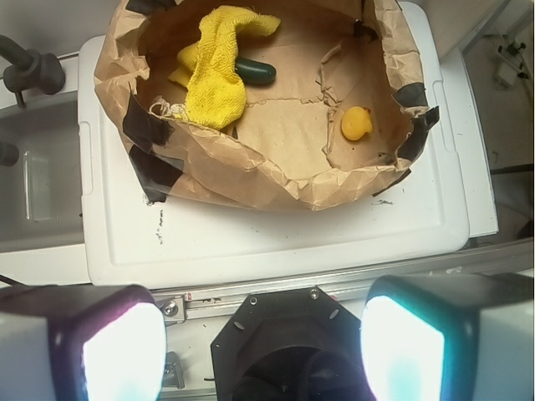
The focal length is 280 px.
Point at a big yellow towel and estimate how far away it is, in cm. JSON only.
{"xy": [216, 72], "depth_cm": 26.6}
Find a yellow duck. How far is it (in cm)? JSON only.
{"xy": [355, 124], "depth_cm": 27.6}
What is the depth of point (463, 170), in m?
0.290
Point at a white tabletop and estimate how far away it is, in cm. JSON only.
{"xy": [250, 234], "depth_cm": 28.8}
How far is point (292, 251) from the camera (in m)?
0.285
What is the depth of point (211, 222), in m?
0.290
